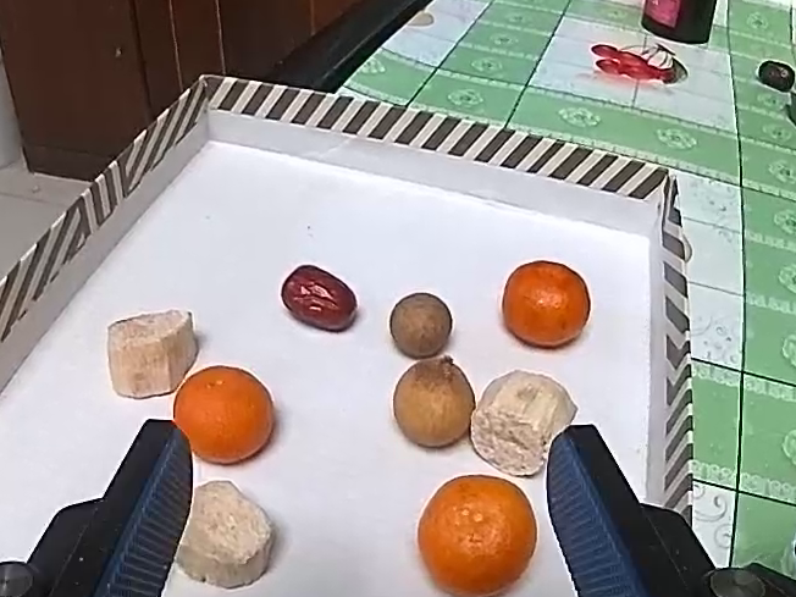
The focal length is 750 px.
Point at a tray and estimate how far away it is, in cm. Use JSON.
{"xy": [255, 111], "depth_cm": 35.5}
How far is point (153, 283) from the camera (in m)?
0.292
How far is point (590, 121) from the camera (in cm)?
42.5
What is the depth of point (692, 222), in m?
0.348
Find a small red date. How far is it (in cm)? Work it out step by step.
Position in the image: (319, 298)
Edge pixels: (283, 281), (355, 317)
Apparent size = sqrt((355 - 283)^2 + (317 - 281)^2) = 80 px
True size ≈ 2.9 cm
Depth = focal length * true size / apparent size = 750 * 2.9 / 80 = 27.2 cm
